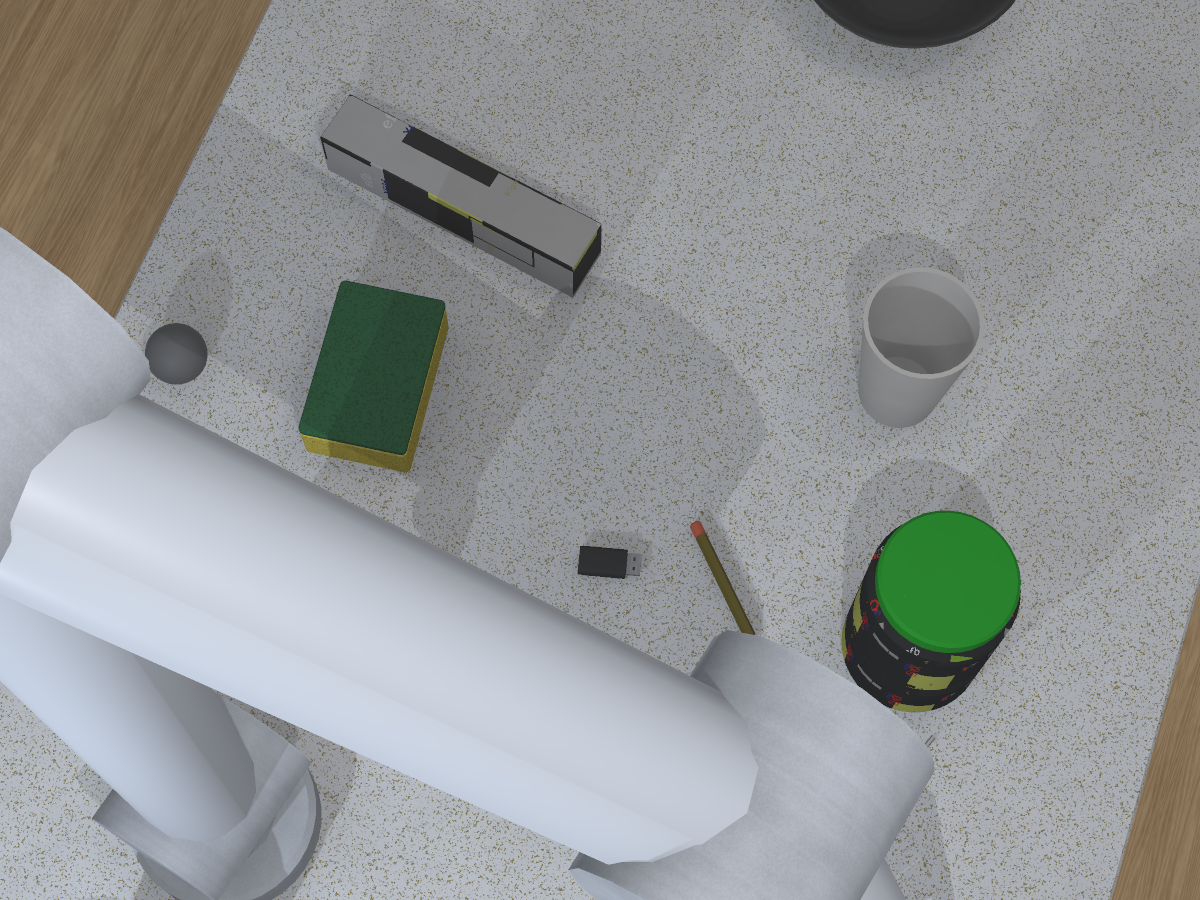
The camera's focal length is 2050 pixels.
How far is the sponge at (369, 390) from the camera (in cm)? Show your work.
True size: about 11.3 cm
Edges: (351, 460), (396, 291)
Size in the image = sqrt((396 - 351)^2 + (460 - 291)^2) = 175 px
Depth = focal length * true size / size in the image = 2050 * 11.3 / 175 = 132.4 cm
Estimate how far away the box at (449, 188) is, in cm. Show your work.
True size: about 19.9 cm
Edges: (328, 125), (593, 264)
Size in the image = sqrt((593 - 328)^2 + (264 - 125)^2) = 299 px
Depth = focal length * true size / size in the image = 2050 * 19.9 / 299 = 136.4 cm
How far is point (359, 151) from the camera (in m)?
1.351
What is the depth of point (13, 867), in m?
1.236
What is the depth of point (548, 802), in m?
0.609
